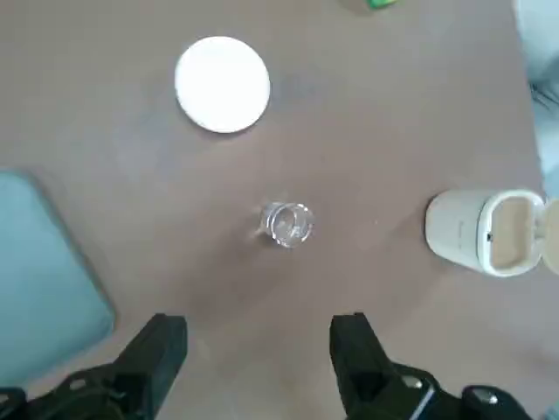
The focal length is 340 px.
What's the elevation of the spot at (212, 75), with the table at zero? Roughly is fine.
23 mm

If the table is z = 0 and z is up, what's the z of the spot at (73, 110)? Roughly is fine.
0 mm

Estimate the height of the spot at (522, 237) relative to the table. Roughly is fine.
118 mm

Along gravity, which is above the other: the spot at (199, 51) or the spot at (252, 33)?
The spot at (199, 51)

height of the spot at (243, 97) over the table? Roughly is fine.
24 mm

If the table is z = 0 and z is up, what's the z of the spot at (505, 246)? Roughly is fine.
109 mm

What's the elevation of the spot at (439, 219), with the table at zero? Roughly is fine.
45 mm

